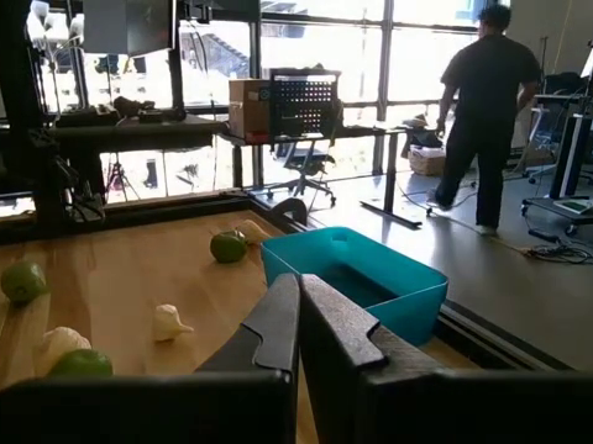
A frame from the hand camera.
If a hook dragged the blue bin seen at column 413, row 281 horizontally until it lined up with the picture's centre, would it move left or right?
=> left
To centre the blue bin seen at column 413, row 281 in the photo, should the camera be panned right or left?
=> right
